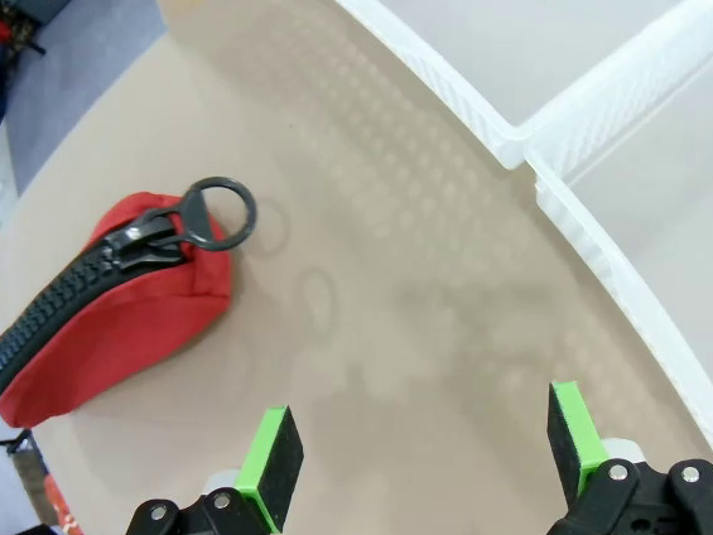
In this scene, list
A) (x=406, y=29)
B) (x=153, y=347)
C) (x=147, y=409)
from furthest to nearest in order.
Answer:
(x=147, y=409)
(x=153, y=347)
(x=406, y=29)

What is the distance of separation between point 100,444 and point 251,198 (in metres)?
0.241

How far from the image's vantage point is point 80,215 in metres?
0.337

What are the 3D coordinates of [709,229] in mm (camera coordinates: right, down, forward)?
(204, -24, 209)

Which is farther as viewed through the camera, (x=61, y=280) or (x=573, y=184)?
(x=573, y=184)

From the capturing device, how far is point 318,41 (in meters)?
0.294

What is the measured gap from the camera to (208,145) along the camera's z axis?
0.307m

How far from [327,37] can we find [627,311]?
0.260 metres

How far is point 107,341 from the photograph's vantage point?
240mm

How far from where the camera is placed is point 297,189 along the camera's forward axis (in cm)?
28.3

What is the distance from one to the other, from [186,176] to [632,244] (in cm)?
29.3

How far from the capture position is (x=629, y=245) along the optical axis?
0.221 m

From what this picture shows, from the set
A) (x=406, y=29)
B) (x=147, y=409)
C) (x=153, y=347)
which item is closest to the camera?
(x=406, y=29)

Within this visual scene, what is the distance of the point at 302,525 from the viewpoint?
254 millimetres

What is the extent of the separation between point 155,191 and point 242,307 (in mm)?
117

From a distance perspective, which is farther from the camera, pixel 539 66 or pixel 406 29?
pixel 539 66

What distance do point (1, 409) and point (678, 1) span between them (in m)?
0.542

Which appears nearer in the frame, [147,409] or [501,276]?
[501,276]

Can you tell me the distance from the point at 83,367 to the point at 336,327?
16.8 centimetres

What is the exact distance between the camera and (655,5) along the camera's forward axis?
230 mm

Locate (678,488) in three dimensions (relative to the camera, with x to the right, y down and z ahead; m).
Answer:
(0.068, 0.047, 0.072)

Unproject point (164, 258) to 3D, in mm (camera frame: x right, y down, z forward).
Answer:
(-96, -5, 215)

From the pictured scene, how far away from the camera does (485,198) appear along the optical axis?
0.251 metres
